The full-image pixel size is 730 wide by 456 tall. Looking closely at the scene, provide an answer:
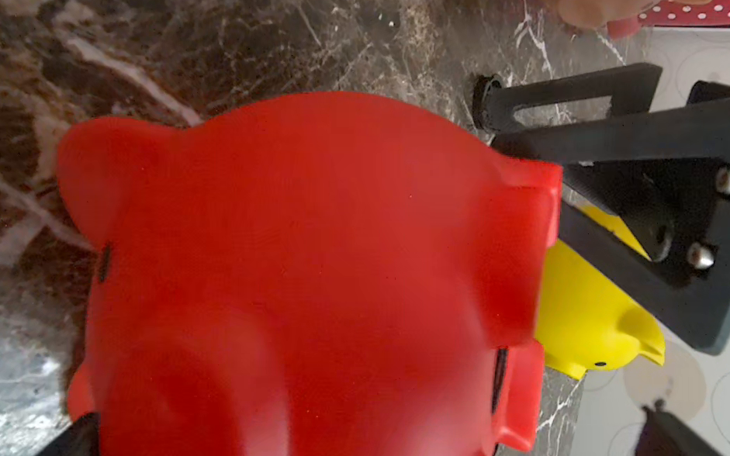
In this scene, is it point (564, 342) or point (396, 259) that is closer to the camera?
point (396, 259)

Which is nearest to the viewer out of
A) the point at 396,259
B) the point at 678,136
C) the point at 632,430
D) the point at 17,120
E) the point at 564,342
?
the point at 396,259

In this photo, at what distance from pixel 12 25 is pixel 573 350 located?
0.365 metres

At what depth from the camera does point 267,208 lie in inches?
3.51

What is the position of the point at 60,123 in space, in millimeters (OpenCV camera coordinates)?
(-74, -24, 126)

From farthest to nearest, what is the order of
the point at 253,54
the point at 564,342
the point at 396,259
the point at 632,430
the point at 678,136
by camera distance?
the point at 632,430 → the point at 564,342 → the point at 253,54 → the point at 678,136 → the point at 396,259

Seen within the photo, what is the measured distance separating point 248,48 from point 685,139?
133mm

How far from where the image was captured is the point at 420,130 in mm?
103

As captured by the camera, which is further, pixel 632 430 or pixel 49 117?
pixel 632 430

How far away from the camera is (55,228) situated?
131mm

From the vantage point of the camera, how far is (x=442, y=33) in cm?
26.4

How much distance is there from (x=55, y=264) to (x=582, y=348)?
33.5cm

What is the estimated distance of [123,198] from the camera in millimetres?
107

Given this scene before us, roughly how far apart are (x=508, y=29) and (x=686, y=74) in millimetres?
673

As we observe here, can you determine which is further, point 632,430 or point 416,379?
point 632,430

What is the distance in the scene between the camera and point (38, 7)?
11.5 centimetres

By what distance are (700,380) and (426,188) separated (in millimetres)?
838

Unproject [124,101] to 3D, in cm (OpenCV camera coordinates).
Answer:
(-6.4, -3.2, 13.7)

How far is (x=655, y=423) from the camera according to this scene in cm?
9.4

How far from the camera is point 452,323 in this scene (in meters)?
0.092

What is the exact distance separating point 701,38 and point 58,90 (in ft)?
3.233

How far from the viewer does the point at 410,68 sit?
24.5cm

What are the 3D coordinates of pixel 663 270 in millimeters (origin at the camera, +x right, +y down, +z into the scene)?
(87, 10, 154)
